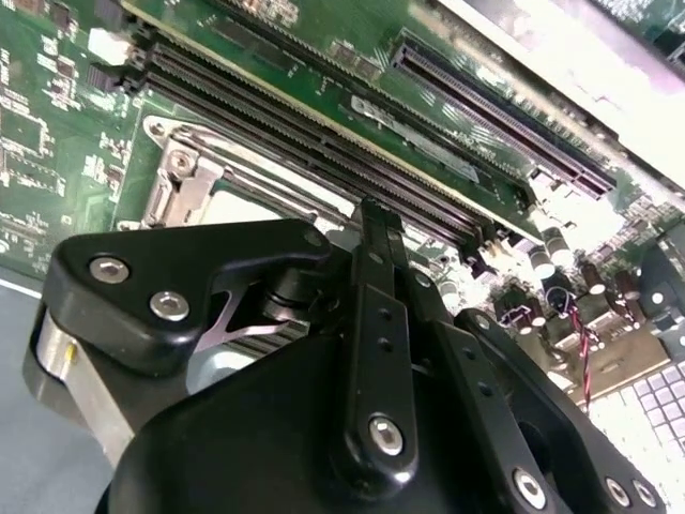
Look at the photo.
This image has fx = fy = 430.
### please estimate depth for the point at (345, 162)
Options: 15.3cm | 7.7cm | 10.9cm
15.3cm

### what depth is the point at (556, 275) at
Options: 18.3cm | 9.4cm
18.3cm

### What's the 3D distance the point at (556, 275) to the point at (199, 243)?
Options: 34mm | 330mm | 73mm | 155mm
155mm

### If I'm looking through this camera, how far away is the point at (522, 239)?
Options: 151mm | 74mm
151mm

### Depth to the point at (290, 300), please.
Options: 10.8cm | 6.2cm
10.8cm

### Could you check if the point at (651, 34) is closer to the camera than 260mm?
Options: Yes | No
Yes

